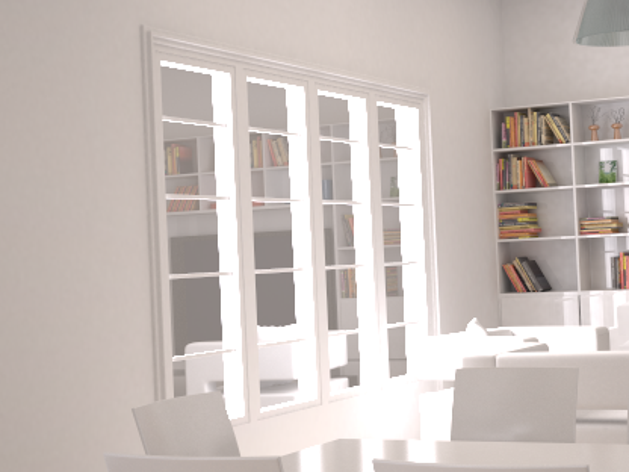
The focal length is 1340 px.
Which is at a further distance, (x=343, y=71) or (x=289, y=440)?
(x=343, y=71)

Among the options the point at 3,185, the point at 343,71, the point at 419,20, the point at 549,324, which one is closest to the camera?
the point at 3,185

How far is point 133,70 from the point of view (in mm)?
6520

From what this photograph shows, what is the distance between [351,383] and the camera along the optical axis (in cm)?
841

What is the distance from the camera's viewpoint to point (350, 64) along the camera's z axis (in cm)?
849

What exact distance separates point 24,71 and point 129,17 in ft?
2.70

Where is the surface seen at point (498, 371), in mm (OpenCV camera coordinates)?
(674, 496, 4886)

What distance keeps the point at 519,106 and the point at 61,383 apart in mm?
5475

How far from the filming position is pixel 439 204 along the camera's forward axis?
9597 mm

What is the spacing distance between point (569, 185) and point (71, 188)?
5417mm

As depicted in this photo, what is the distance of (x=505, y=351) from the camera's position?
664cm

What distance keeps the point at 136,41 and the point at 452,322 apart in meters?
3.99

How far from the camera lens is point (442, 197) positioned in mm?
9655

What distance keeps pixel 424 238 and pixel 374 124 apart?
1.03 metres

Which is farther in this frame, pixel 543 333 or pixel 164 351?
pixel 543 333

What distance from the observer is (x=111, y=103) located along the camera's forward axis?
20.9ft

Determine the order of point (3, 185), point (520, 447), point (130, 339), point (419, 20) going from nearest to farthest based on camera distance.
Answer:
point (520, 447), point (3, 185), point (130, 339), point (419, 20)

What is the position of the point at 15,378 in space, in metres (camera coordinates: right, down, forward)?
(-1.24, 0.60, 5.72)

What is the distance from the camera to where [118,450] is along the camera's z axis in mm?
6289

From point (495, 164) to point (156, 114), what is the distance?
14.7 feet

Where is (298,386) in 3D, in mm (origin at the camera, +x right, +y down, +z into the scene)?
(-89, 875, 7842)

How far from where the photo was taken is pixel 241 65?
7365 millimetres

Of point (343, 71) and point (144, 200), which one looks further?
point (343, 71)
